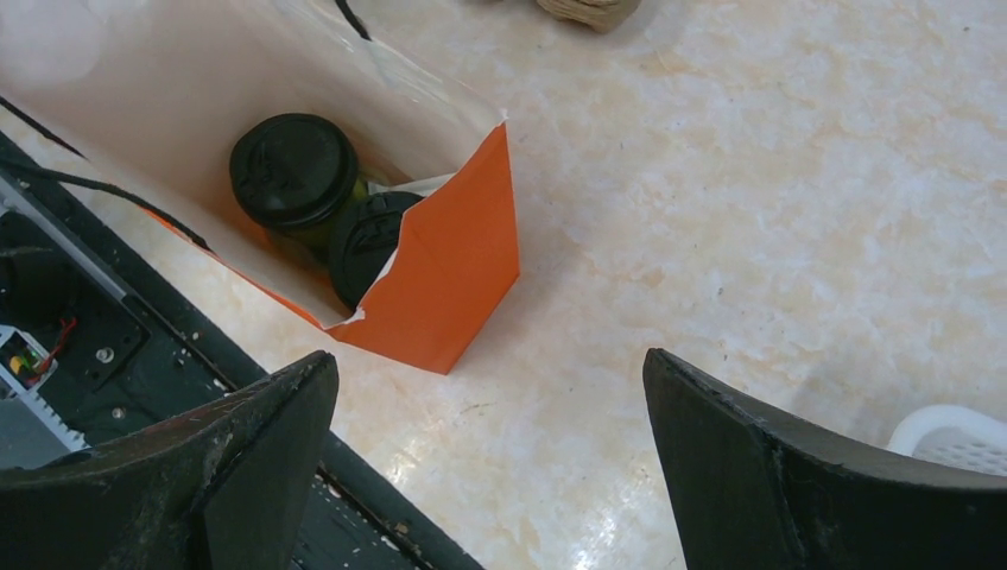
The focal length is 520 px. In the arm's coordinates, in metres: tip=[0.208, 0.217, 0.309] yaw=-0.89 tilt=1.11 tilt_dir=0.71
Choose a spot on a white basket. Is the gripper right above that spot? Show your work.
White basket: pixel (949, 436)
Where the gripper would land: (518, 397)
Error right in the picture ≈ 0.273 m
Error up in the picture ≈ -0.029 m
Picture right, in the arm's axes = (cos(yaw), sin(yaw)) = (cos(-0.89), sin(-0.89)) = (0.629, -0.777)
Picture up, in the arm's axes = (-sin(yaw), cos(yaw)) = (0.777, 0.629)
Move = error right · picture right + error up · picture up = 0.273 · (0.629, -0.777) + (-0.029) · (0.777, 0.629) = (0.149, -0.230) m
Target = tip + move = (0.208, 0.217) + (0.149, -0.230) = (0.357, -0.013) m
Length of the move = √(0.149² + (-0.230)²) = 0.274 m
Lined up (within 0.02 m)? 0.274 ≥ 0.02, so no
